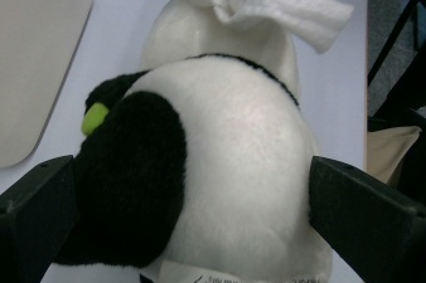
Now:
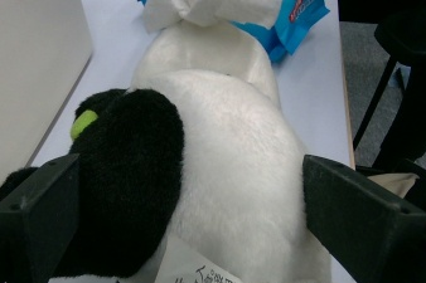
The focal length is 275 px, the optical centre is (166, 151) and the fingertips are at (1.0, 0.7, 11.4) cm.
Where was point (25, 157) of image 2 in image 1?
[37, 130]
